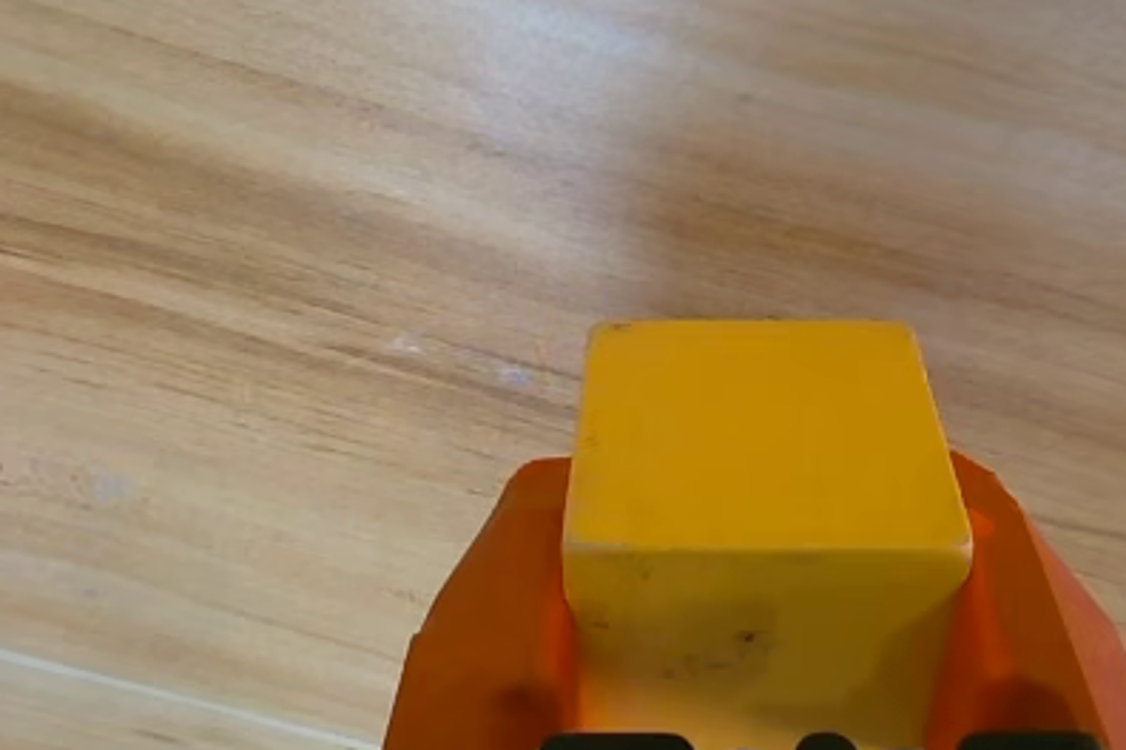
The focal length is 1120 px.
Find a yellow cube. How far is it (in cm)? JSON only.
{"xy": [766, 549], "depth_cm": 11.3}
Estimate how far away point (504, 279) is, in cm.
18.0
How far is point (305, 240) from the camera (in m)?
0.18
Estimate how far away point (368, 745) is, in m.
0.24
